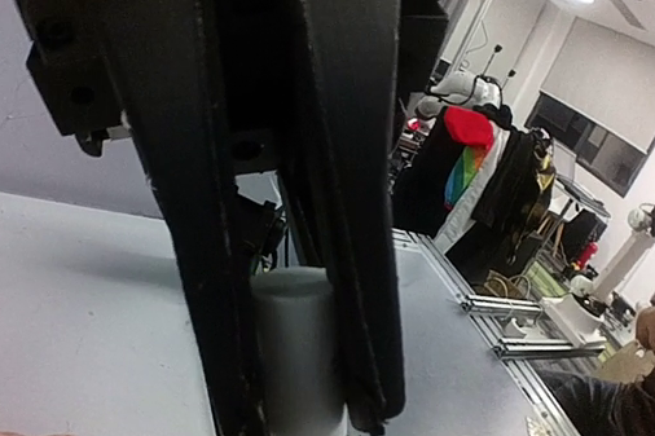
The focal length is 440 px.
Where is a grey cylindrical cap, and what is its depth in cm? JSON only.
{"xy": [295, 344], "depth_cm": 6.6}
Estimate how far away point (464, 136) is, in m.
1.339
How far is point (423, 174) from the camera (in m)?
1.511
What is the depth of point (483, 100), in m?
1.820
